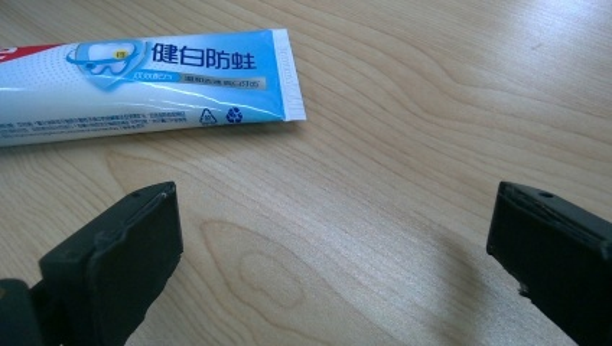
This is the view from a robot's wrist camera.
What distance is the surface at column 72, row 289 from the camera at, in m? Roughly 0.053 m.
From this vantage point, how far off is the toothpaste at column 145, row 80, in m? Roughly 0.121 m.
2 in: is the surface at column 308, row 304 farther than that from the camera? Yes.
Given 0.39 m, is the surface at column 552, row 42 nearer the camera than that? Yes.
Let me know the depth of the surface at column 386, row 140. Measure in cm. Roughly 13.2 cm.
